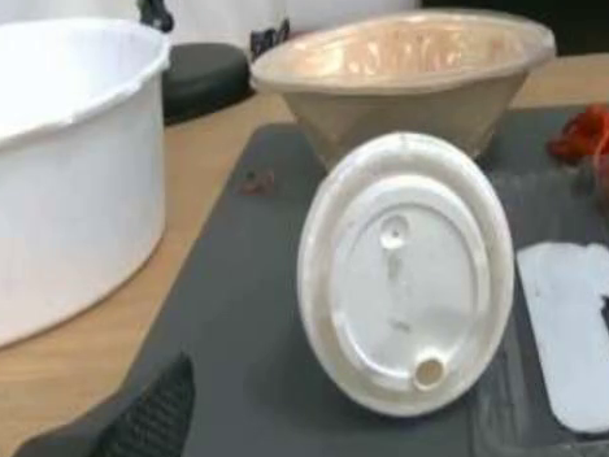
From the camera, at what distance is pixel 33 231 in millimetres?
349

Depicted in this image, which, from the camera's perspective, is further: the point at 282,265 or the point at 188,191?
the point at 188,191

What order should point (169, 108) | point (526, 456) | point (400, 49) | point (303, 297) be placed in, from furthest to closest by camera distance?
point (169, 108), point (400, 49), point (303, 297), point (526, 456)

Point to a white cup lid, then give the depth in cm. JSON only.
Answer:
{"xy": [404, 271], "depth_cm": 25.0}

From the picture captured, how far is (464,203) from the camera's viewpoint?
0.832ft

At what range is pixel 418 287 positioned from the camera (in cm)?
25.0

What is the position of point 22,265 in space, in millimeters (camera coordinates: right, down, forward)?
(-145, 16, 354)

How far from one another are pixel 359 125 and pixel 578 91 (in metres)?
0.270

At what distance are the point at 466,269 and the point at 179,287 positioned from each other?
0.200 m

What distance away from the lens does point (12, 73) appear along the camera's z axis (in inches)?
19.86

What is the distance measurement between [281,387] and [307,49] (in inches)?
10.05

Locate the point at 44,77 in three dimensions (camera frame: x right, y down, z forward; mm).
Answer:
(-188, -82, 504)

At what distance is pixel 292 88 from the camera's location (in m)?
0.416

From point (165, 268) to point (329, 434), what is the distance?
7.12 inches

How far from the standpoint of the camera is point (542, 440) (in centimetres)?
24.2

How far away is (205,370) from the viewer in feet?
1.059

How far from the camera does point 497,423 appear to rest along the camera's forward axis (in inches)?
9.94

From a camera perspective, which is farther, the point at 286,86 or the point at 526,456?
the point at 286,86
